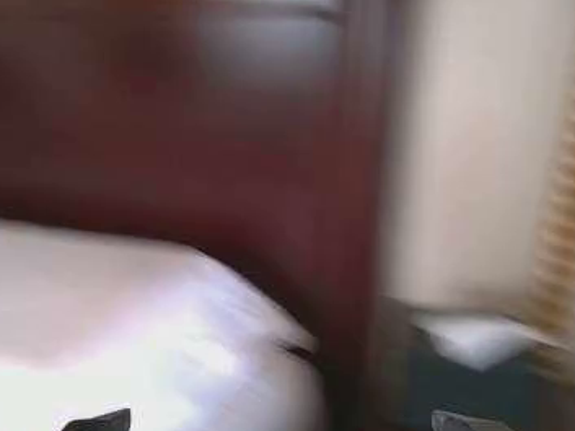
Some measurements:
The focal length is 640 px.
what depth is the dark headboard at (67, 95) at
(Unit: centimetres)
92.3
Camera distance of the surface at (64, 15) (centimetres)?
89.4
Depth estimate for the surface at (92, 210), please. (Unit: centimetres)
96.0
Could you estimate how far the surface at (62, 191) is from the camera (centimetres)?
96.5
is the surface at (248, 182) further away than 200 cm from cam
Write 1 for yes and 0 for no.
0
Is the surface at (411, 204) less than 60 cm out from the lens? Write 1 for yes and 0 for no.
0
